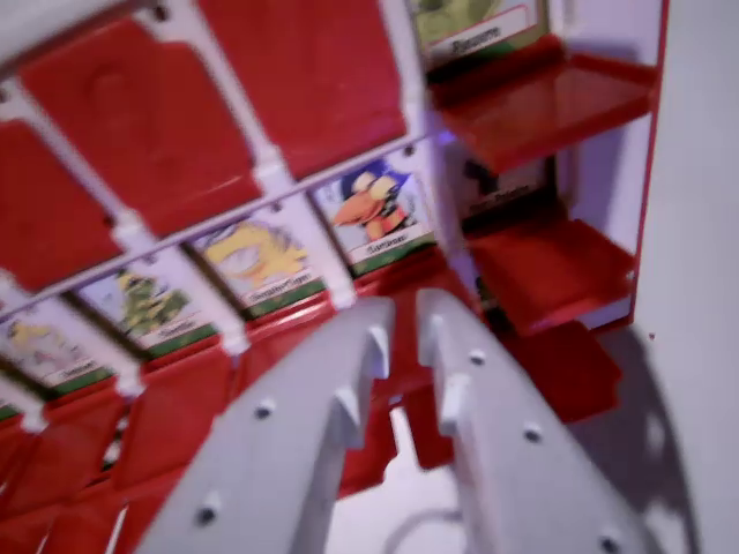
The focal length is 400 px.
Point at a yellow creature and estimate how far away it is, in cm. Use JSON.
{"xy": [256, 263], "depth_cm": 10.3}
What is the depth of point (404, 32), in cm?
7.2
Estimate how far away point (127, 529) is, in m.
0.13
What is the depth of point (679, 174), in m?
0.14
